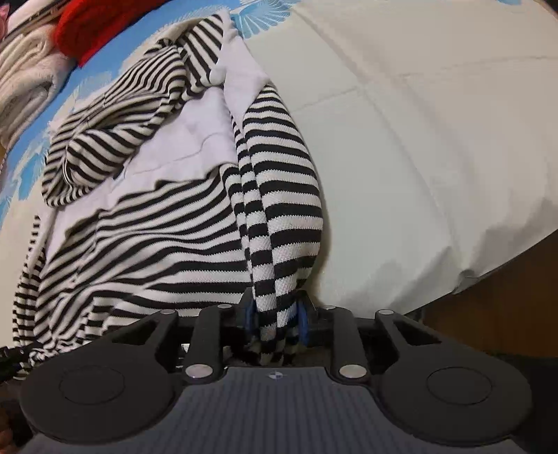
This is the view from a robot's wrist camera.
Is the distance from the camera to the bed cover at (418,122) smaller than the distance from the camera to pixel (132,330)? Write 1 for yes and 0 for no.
0
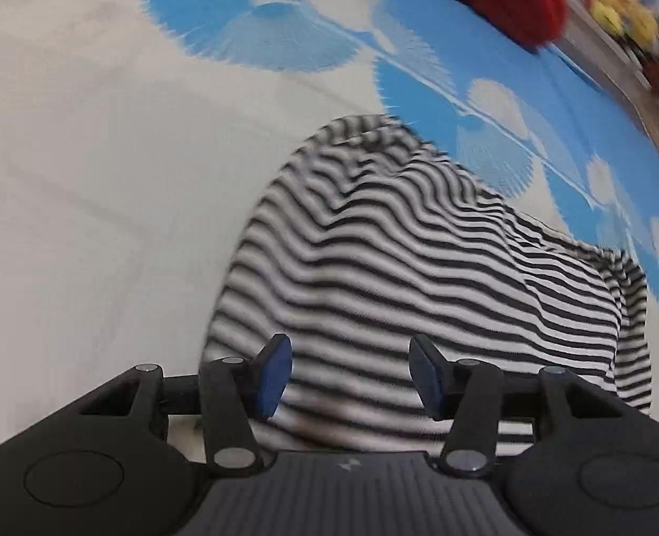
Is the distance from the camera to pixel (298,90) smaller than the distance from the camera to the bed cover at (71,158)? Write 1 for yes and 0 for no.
0
